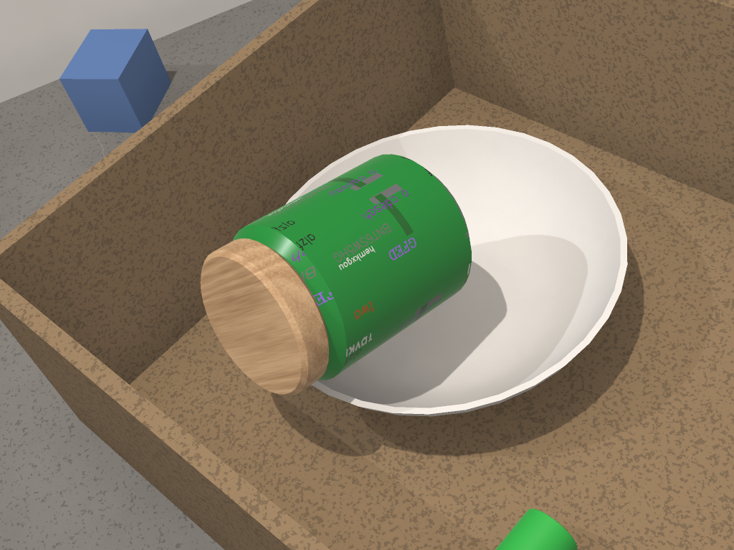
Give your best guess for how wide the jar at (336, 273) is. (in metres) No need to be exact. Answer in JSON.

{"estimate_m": 0.07}

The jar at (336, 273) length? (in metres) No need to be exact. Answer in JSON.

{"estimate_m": 0.12}

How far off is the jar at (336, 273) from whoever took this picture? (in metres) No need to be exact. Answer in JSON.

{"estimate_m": 0.39}

